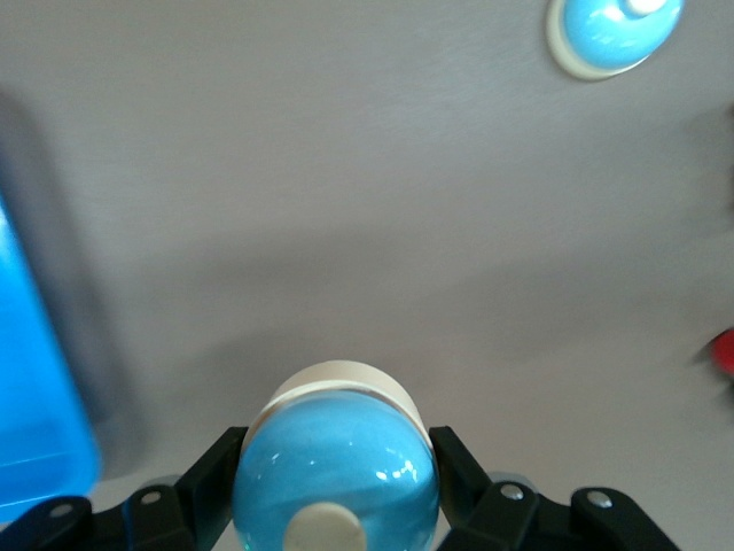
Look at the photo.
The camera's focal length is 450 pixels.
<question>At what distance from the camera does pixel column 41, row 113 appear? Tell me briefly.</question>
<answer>The depth of pixel column 41, row 113 is 10.1 inches.</answer>
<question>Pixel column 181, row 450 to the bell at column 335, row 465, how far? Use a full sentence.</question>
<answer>The bell at column 335, row 465 lies at a distance from pixel column 181, row 450 of about 9.6 inches.</answer>
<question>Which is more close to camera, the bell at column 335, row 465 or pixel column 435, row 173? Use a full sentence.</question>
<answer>Between the bell at column 335, row 465 and pixel column 435, row 173, the one more in the foreground is the bell at column 335, row 465.</answer>
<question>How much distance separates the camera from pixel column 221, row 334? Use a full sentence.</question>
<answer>The range from the camera to pixel column 221, row 334 is 11.4 inches.</answer>
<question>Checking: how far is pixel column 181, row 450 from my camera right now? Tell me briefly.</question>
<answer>The camera depth at pixel column 181, row 450 is 12.2 inches.</answer>
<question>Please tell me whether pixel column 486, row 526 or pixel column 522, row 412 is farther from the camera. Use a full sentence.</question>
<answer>Ranking pixel column 486, row 526 and pixel column 522, row 412 by depth, the farther comes out as pixel column 522, row 412.</answer>
